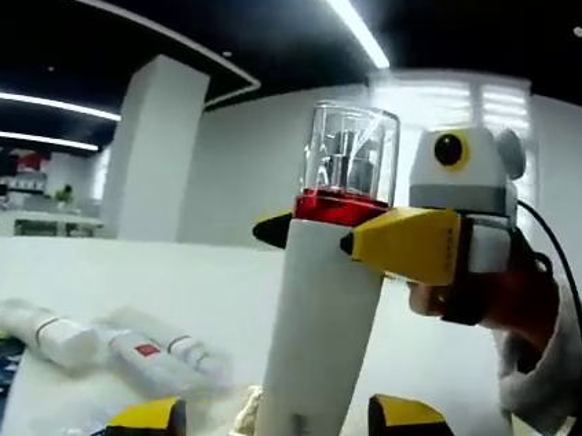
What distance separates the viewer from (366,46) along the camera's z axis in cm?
207.9

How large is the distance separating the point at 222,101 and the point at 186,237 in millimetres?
1982

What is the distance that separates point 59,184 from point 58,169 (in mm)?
288

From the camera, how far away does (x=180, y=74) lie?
2.727 m

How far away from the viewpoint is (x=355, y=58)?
8.313 ft

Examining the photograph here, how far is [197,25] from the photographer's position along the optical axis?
7.107 feet

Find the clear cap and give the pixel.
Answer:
(348, 151)

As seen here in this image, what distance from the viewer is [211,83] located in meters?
3.287

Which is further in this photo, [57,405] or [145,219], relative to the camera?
[145,219]

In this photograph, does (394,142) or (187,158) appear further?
(187,158)

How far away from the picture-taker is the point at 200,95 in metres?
2.944

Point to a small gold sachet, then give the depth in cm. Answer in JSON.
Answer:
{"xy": [244, 413], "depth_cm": 15.5}

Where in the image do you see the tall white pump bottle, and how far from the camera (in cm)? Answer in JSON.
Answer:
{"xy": [315, 332], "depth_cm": 9.9}

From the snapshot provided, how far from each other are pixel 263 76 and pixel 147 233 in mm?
2125

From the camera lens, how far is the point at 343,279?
0.099 metres

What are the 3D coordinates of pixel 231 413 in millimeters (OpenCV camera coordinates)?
(-37, 125, 155)

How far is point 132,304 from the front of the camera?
0.325 m

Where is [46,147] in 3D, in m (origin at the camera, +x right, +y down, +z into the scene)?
(-4.317, -1.522, 3.794)

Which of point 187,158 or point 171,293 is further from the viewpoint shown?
point 187,158

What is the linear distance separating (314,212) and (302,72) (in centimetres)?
324.8
